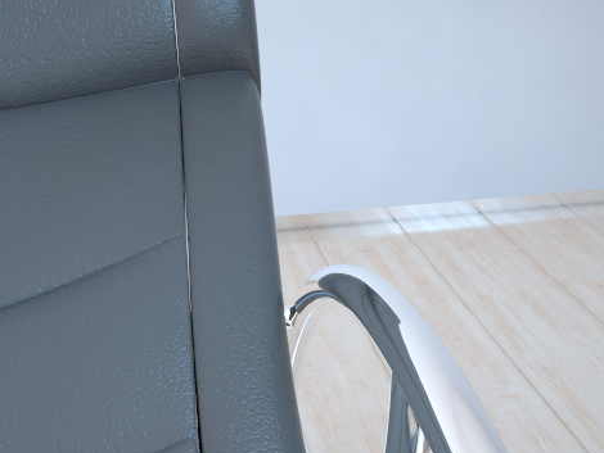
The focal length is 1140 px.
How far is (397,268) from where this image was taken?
280cm

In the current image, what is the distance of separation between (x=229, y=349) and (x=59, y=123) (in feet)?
1.14

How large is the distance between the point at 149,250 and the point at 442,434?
1.59ft

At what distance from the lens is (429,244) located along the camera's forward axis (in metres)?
2.98

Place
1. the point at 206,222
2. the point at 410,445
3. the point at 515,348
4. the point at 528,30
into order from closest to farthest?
the point at 410,445 → the point at 206,222 → the point at 515,348 → the point at 528,30

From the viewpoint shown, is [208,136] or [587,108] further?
[587,108]

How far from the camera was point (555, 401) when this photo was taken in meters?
2.05

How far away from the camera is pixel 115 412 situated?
86 cm

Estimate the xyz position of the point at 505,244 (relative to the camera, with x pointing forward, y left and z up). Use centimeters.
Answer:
(295, -53, -5)

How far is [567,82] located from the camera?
3172 millimetres

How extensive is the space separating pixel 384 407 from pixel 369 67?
1.27 meters

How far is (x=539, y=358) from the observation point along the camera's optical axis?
2.23 meters

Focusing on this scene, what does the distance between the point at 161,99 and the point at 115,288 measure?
258mm

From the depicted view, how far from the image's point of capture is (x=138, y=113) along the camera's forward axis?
1.11 metres

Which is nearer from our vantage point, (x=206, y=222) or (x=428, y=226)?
(x=206, y=222)

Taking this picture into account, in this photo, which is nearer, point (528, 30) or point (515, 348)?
point (515, 348)

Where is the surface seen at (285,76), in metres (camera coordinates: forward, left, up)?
(3.05, 0.04, 0.40)

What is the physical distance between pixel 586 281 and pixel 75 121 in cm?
179

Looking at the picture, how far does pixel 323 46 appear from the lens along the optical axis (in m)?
3.04

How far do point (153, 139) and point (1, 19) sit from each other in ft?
0.66

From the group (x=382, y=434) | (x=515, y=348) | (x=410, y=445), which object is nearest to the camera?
(x=410, y=445)

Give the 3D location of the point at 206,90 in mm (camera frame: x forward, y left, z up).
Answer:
(1130, 93, 133)

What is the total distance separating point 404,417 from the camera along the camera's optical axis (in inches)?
24.6
